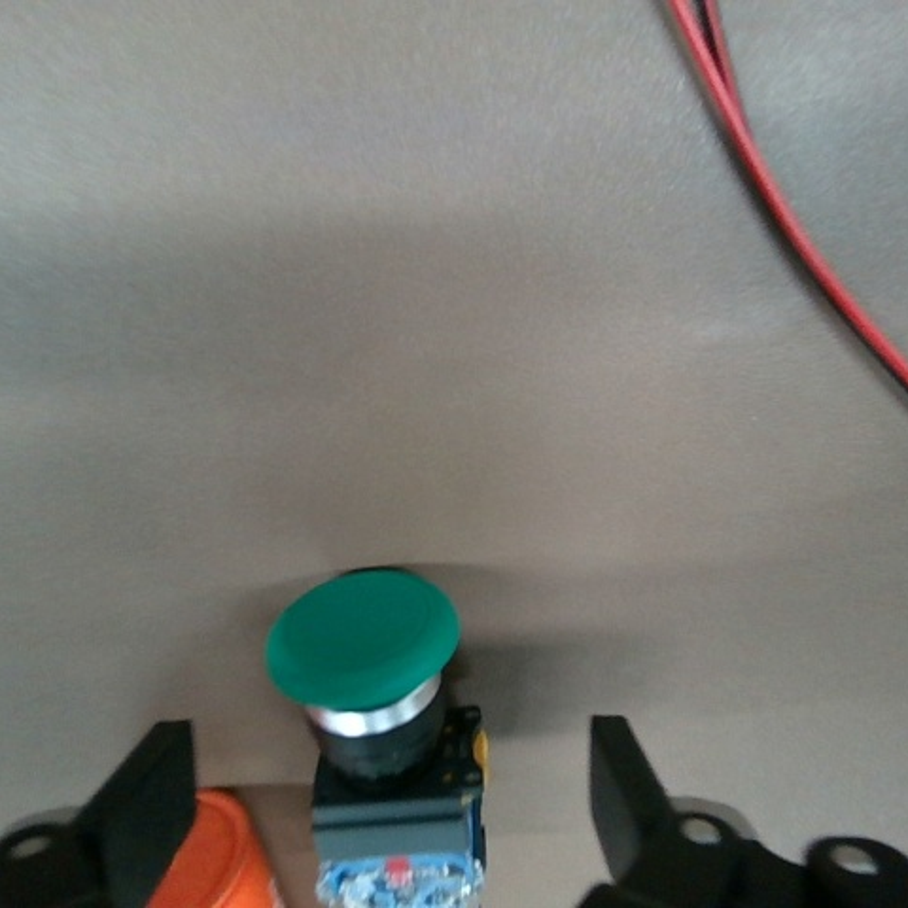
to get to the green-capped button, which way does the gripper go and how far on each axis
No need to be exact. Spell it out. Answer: zero inches to the left, then one inch up, then one inch back
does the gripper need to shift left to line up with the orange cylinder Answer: yes
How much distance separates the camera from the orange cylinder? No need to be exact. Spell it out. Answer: seven inches
